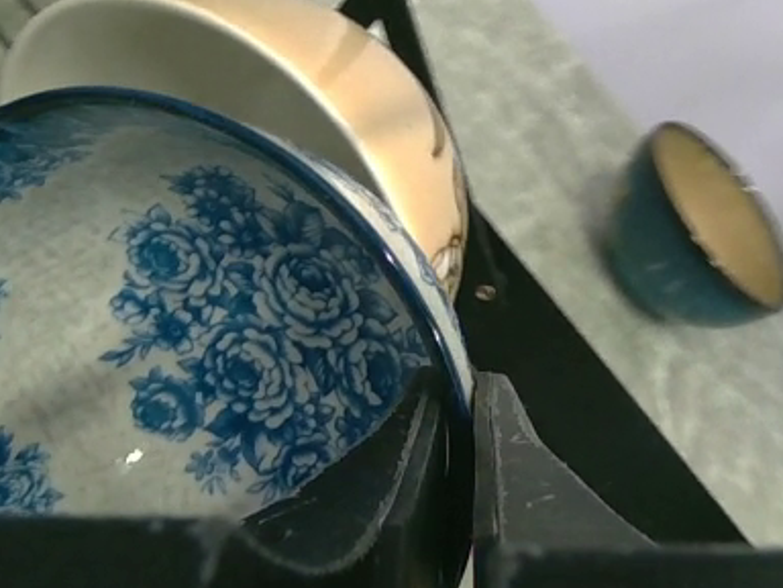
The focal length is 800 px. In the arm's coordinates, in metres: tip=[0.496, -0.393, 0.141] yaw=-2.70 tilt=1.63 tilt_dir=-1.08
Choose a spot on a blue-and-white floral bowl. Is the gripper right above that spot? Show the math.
Blue-and-white floral bowl: pixel (155, 317)
Spot straight below the gripper: (200, 586)
Offset right in the image: about -0.048 m
Offset up in the image: about 0.017 m
Image right, in the arm's axes = (cos(yaw), sin(yaw)) = (cos(-2.70), sin(-2.70)) = (-0.904, -0.427)
Image up, in the arm's axes = (-sin(yaw), cos(yaw)) = (0.427, -0.904)
Move = offset right * image right + offset up * image up = -0.048 * (-0.904, -0.427) + 0.017 * (0.427, -0.904) = (0.051, 0.005) m
New position = tip + move = (0.496, -0.393) + (0.051, 0.005) = (0.547, -0.388) m
Distance to move = sqrt(0.051^2 + 0.005^2) = 0.051 m
Lined up (within 0.02 m)? 0.051 >= 0.02, so no
